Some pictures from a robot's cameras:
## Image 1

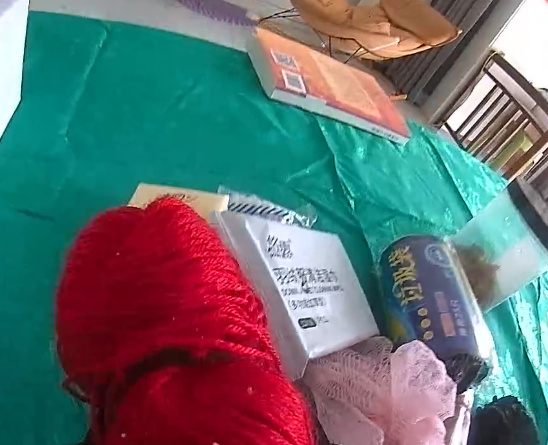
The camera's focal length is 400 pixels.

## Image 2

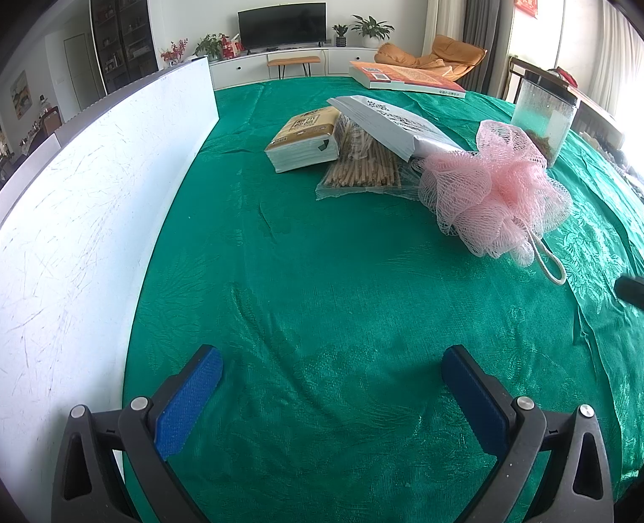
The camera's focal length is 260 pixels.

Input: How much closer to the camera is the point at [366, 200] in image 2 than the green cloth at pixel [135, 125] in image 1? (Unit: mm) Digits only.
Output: 128
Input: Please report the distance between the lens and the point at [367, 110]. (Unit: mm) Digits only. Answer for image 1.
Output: 490
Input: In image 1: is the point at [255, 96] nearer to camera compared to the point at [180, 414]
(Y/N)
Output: N
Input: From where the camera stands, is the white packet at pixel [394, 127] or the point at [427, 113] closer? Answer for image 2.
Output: white packet at pixel [394, 127]
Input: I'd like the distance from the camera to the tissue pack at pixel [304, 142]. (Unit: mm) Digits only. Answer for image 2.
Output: 175
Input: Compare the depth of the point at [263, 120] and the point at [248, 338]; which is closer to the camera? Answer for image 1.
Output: point at [248, 338]
